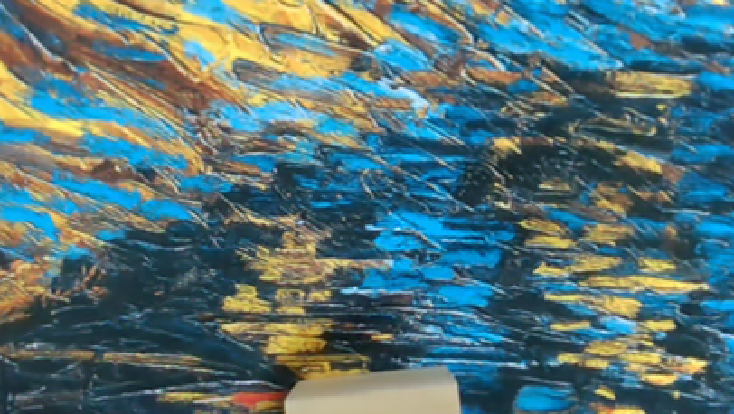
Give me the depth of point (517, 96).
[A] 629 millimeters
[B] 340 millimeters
[B] 340 millimeters
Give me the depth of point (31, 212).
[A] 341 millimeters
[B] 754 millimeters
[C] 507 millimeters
[A] 341 millimeters
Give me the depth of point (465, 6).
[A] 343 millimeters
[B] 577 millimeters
[A] 343 millimeters
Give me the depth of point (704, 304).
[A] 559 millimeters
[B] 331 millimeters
[B] 331 millimeters
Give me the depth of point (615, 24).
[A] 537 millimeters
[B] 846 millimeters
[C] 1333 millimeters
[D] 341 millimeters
[D] 341 millimeters
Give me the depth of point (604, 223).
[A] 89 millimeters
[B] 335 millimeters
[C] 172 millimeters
[B] 335 millimeters
